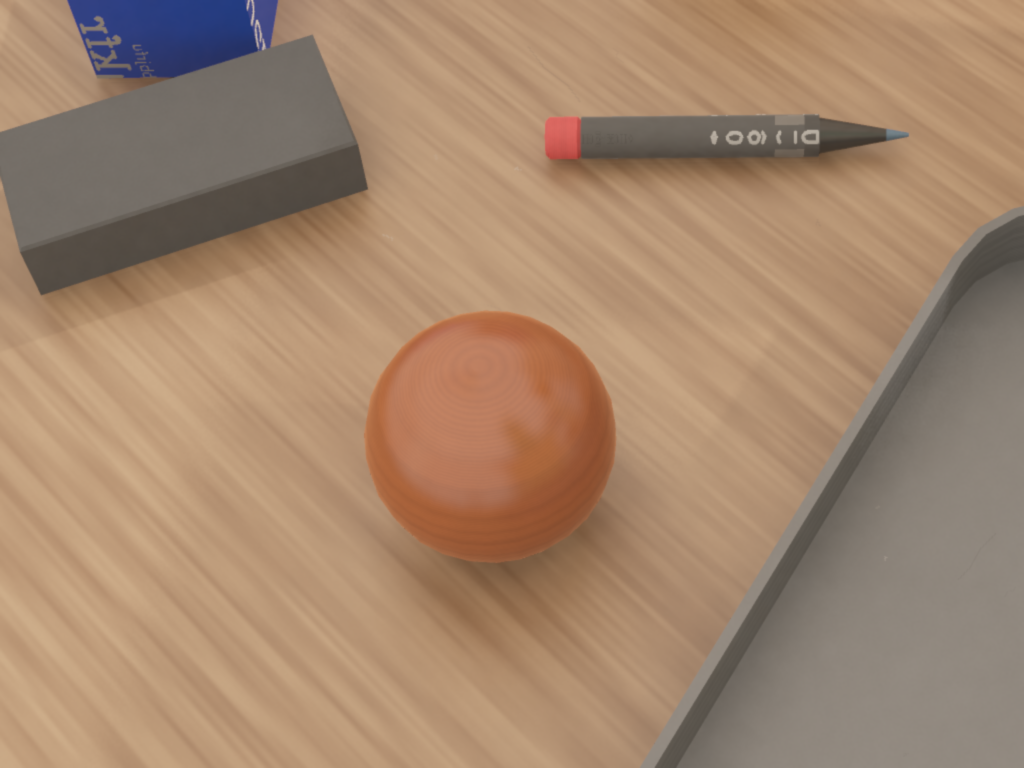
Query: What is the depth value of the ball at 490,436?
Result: approximately 388 mm
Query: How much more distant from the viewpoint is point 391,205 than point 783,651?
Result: approximately 84 mm
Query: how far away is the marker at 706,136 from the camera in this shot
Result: approximately 484 mm
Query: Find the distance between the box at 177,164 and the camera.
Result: approximately 480 mm
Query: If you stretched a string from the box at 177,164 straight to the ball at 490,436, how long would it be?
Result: approximately 141 mm
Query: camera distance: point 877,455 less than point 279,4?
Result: yes
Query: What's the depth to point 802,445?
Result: approximately 441 mm
